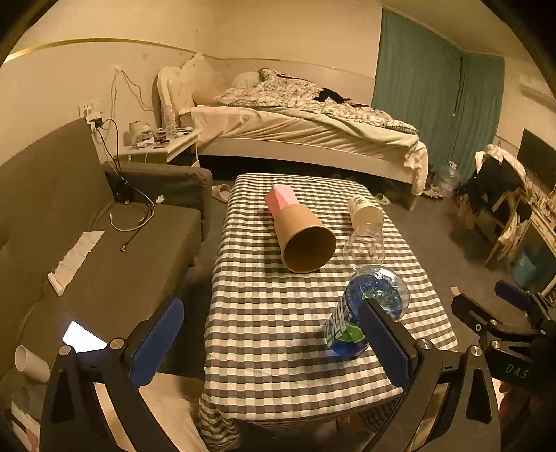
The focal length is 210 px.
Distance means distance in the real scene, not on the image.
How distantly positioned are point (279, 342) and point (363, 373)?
0.388ft

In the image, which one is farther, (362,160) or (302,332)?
(362,160)

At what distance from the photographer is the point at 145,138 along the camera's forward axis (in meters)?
0.943

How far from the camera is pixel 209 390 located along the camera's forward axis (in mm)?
191

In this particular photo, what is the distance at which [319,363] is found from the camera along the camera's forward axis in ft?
0.738

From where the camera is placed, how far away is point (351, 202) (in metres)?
0.450

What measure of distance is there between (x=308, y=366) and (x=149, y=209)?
819 millimetres

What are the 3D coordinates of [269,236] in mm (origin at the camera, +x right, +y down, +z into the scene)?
(-1, -3, 397)

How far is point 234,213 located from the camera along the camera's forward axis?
44.2cm

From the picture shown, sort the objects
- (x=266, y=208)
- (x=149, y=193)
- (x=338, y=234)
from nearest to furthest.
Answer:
1. (x=338, y=234)
2. (x=266, y=208)
3. (x=149, y=193)

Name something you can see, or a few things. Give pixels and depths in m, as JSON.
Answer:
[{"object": "pink cup", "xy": [281, 200], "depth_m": 0.398}, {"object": "brown paper cup", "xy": [306, 240], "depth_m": 0.366}, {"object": "checked tablecloth", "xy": [278, 313], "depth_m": 0.278}, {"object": "sofa", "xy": [104, 264], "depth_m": 0.541}]

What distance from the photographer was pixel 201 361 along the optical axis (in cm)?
65.4

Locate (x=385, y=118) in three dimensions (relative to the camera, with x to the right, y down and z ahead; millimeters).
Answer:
(920, -949, 1322)

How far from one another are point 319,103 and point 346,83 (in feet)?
4.550

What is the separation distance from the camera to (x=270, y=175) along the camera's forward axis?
0.602m

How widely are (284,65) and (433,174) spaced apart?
8.785 feet

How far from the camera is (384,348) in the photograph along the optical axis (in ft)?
0.256

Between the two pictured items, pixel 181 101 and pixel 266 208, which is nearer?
pixel 266 208
